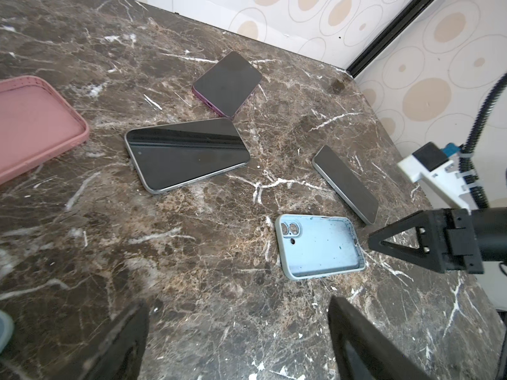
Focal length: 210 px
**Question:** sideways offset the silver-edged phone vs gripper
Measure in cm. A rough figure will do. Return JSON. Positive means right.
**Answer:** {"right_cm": 19}

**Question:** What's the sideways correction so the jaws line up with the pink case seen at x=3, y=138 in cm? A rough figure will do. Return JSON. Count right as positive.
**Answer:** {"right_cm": -19}

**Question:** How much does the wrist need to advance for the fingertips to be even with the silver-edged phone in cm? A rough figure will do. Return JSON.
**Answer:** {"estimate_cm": 28}

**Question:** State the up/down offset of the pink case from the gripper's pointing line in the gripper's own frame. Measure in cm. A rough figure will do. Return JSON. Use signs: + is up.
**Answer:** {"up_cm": 4}

